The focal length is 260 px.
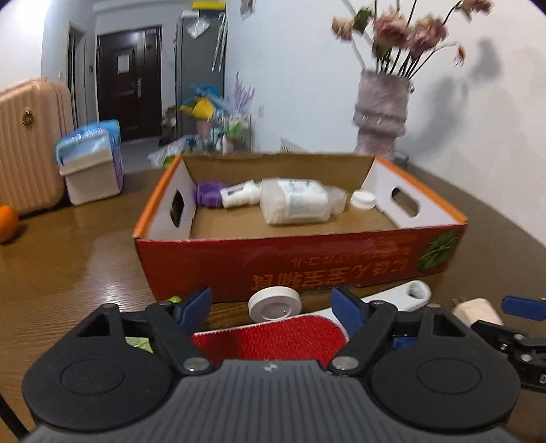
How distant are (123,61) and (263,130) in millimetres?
3504

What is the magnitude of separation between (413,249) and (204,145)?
2.472m

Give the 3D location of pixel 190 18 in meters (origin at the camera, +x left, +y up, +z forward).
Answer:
(0.896, 2.296, 1.986)

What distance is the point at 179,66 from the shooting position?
2256mm

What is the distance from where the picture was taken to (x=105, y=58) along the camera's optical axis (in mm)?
2897

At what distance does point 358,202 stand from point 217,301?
0.268 m

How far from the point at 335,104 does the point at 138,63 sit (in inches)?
160.53

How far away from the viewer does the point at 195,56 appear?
2.266m

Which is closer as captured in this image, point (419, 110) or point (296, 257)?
point (296, 257)

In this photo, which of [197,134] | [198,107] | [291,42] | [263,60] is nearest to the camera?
[291,42]

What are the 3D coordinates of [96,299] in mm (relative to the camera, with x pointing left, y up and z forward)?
(172, -70, 198)

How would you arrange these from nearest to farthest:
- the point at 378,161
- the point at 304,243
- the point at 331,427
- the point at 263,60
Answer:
the point at 331,427 → the point at 304,243 → the point at 378,161 → the point at 263,60

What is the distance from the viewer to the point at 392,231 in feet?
0.660

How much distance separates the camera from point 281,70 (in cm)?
136.8

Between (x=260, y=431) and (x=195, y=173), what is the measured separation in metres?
0.371

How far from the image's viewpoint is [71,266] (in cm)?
22.8

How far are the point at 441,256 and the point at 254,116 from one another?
1900 mm

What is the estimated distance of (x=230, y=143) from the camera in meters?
1.971

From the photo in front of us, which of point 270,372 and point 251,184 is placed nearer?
point 270,372

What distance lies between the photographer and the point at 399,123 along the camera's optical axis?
50.1cm

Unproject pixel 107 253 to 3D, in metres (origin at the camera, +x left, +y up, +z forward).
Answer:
(0.196, -0.031, 0.257)

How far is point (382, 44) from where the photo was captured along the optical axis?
334 millimetres

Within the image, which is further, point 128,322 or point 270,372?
point 128,322
